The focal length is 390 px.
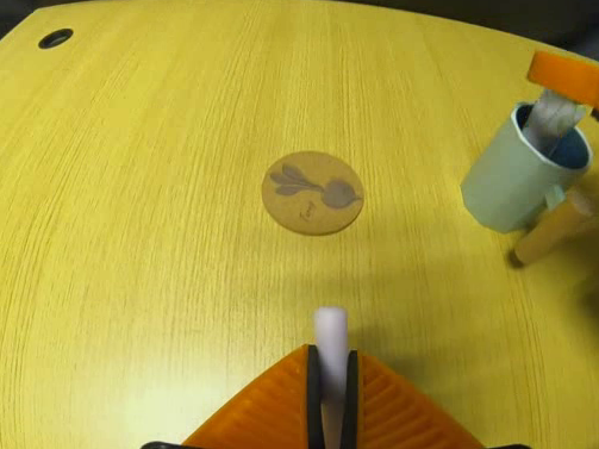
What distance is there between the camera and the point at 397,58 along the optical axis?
0.44m

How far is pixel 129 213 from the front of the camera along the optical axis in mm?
302

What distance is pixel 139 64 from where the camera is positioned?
390 mm

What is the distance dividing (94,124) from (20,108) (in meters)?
0.12

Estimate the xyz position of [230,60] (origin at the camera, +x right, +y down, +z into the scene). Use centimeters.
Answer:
(-8.6, -21.7, 40.5)

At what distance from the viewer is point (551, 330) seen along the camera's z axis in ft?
0.92

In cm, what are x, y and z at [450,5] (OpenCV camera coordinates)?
(23.8, -40.3, 48.6)

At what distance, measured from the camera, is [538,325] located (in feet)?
0.92

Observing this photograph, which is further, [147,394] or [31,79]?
[31,79]

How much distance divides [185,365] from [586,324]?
362 mm

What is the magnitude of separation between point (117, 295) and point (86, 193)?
113mm

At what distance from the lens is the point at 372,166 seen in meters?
0.35

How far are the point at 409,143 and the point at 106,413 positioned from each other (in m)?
0.39

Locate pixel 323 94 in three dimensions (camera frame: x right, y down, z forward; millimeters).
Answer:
(24, -159, 390)

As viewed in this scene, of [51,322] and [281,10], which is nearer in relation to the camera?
[51,322]

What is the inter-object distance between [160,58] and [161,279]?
30.2 centimetres

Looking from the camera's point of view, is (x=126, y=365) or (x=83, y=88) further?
(x=83, y=88)

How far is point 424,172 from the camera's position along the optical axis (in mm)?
351

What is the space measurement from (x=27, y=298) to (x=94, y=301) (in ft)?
0.22

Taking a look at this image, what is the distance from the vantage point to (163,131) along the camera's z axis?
347 millimetres

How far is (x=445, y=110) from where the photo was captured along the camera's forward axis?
1.319 feet
